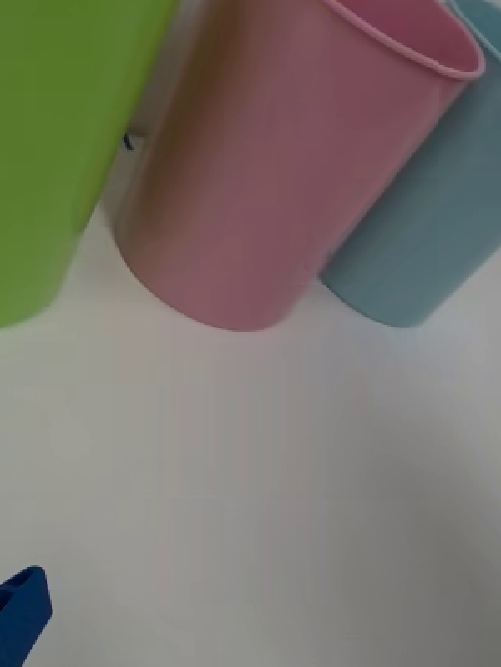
Prompt: For this image, determine the depth of the spot at (x=373, y=401). I need it in inches.
Response: 19.4

Prompt: Please tell me the depth of the spot at (x=159, y=446) as seen from the camera. I need it in inches.
Response: 15.0

Prompt: does the spot at (x=17, y=79) sit further than 5 inches away from the lens
Response: Yes.

